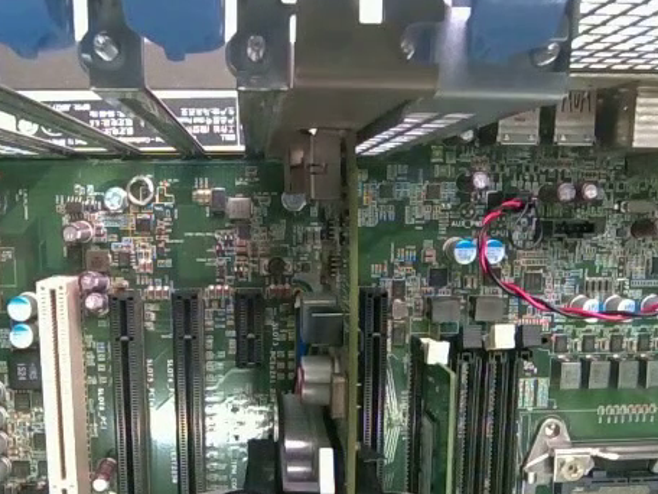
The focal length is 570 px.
3D distance between the spot at x=35, y=207 and the spot at x=178, y=233 - 4.7 cm
3D distance between the spot at x=287, y=38 and the spot at x=440, y=252 - 12.9 cm
3D distance between the spot at x=442, y=347 and the spot at x=42, y=163 - 14.1 cm
lens-to-spot at x=35, y=207 distance - 17.9 cm
the spot at x=152, y=286 depth - 18.6 cm
the spot at x=287, y=38 depth - 8.0 cm
the spot at x=442, y=347 depth - 18.0 cm
